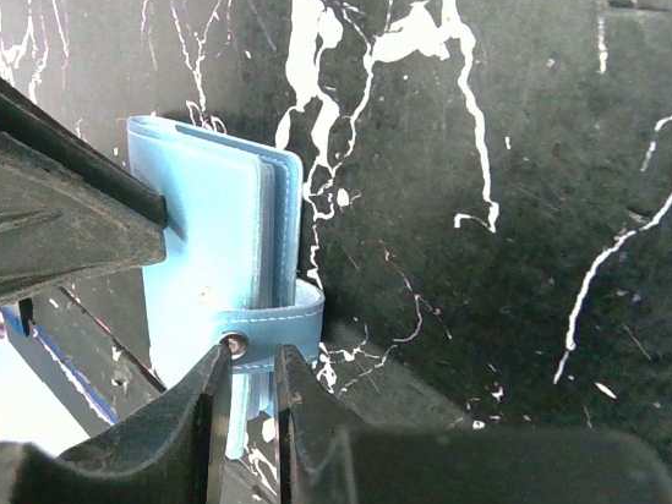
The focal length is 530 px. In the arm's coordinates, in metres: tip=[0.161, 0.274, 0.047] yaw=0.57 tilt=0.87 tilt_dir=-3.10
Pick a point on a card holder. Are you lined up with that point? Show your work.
Card holder: at (224, 289)
Going straight down, the gripper lands at: (301, 326)
Gap right in the picture ≈ -0.024 m
Gap up in the picture ≈ 0.007 m
Picture right, in the arm's axes = (cos(yaw), sin(yaw)) = (cos(0.57), sin(0.57)) = (0.842, 0.540)
Picture up, in the arm's axes = (-sin(yaw), cos(yaw)) = (-0.540, 0.842)
Move = gap right × picture right + gap up × picture up = -0.024 × (0.842, 0.540) + 0.007 × (-0.540, 0.842) = (-0.024, -0.007) m
Goal = tip + move = (0.161, 0.274) + (-0.024, -0.007) = (0.137, 0.267) m
Distance to move = √((-0.024)² + (-0.007)²) = 0.025 m
Lined up (within 0.02 m)? 0.025 ≥ 0.02, so no
